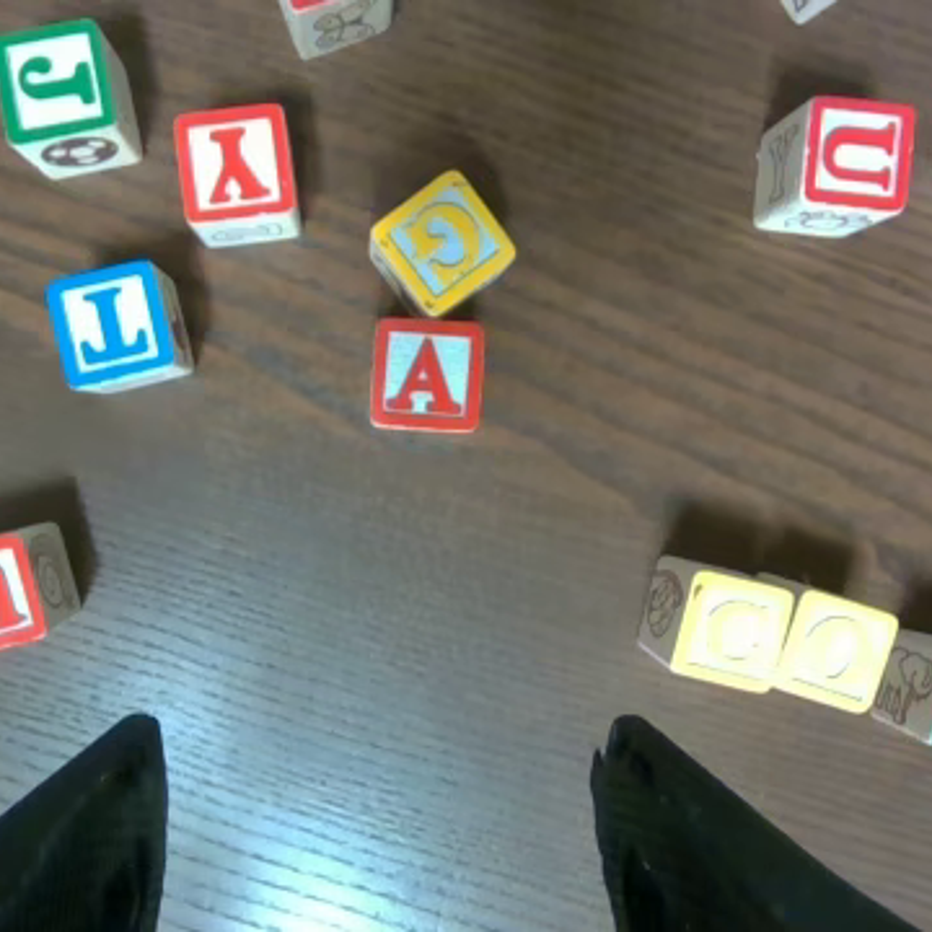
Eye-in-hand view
Is a rightward move in the image the correct choice for getting from the red-lettered cube @ column 229, row 141 to the yellow-topped cube @ column 441, row 247? Return JSON. Answer: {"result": "yes"}
Would a right-to-left scan of this photo reach the red-lettered cube @ column 229, row 141 before the yellow-topped cube @ column 441, row 247? Return JSON. Answer: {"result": "no"}
